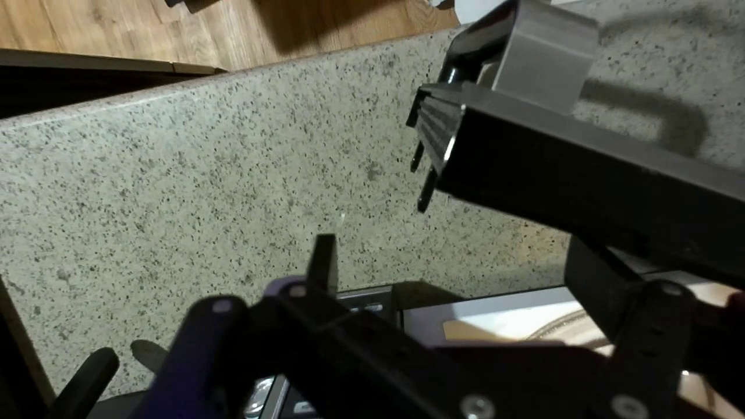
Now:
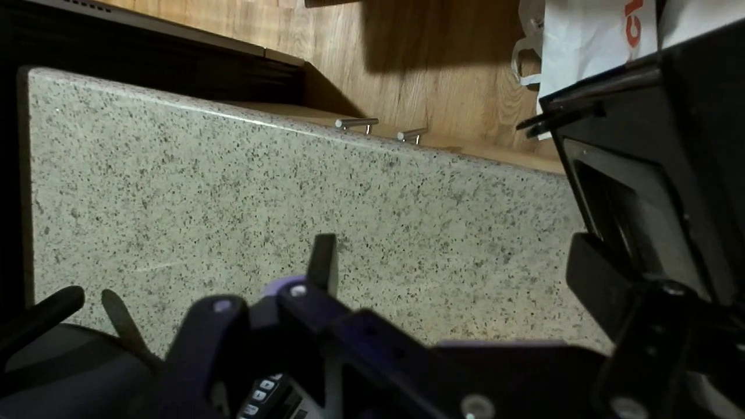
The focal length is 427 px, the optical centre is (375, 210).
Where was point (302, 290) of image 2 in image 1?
on the gripper
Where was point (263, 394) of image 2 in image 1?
hidden
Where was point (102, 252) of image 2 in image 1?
[113, 303]
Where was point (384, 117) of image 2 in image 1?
hidden
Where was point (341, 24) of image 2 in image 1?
[235, 16]
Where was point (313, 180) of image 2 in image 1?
[316, 117]
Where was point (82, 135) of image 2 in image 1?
[35, 184]
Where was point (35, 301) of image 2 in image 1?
[55, 394]
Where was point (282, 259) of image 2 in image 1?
[315, 216]
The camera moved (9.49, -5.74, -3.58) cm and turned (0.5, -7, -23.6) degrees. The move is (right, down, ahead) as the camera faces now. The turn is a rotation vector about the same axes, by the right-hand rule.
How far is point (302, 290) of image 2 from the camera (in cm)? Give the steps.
In image 1: it moves with the camera, so can't triangulate
Depth by eye: about 11.5 cm
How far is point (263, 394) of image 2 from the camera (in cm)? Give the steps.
In image 1: hidden, so can't triangulate
Depth by eye: about 36.3 cm
